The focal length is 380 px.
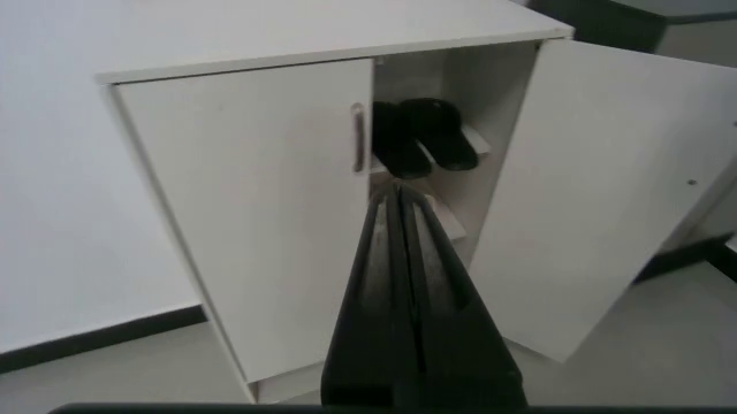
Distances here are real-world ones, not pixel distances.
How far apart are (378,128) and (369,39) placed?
0.225 m

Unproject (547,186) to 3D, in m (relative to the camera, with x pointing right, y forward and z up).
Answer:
(0.251, 0.521, 0.032)

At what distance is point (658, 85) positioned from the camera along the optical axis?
15.64 inches

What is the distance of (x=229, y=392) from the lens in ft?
2.606

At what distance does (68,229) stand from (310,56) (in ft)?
1.910

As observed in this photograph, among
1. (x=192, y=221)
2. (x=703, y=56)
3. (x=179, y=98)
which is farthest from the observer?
(x=703, y=56)

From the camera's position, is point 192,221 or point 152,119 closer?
point 152,119

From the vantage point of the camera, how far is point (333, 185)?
0.438 m

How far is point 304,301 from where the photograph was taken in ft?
1.867

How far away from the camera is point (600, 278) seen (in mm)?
564

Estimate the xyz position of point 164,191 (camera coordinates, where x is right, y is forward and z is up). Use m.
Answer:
(-0.195, 0.367, 0.018)

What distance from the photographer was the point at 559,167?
1.630 feet

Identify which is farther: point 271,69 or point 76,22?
point 76,22

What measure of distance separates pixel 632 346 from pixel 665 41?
75.5 cm

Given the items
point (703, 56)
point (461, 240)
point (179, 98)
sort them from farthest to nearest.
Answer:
point (461, 240) > point (703, 56) > point (179, 98)

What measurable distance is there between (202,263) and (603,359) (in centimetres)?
92.6

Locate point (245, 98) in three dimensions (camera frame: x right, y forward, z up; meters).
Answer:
(-0.107, 0.338, 0.100)

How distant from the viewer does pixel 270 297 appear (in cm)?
53.1

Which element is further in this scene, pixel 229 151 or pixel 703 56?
pixel 703 56

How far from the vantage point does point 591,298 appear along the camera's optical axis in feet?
1.944

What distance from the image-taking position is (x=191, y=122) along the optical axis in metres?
0.334

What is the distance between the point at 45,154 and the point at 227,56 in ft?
1.433

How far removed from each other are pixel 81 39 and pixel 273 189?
33.9 centimetres
